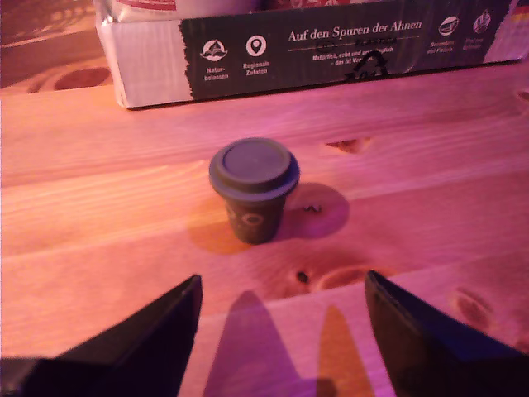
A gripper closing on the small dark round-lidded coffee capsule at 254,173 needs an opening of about 0.032 meters.
